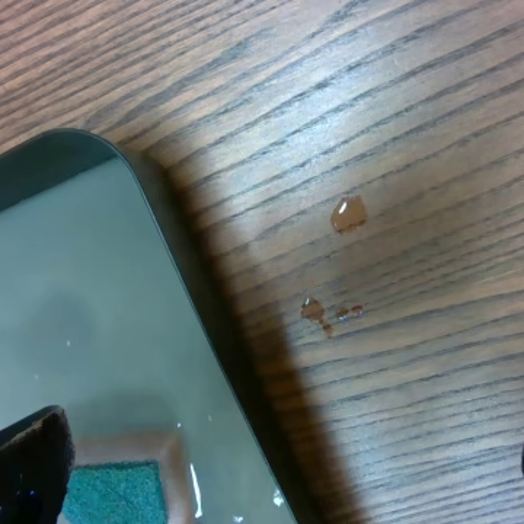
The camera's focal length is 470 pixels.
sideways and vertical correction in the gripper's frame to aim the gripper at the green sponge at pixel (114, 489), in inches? To center the green sponge at pixel (114, 489) on the tool axis, the gripper moves 3.0 in left and 3.7 in down.
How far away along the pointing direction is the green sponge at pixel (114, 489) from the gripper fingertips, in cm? The green sponge at pixel (114, 489) is 6.4 cm ahead.
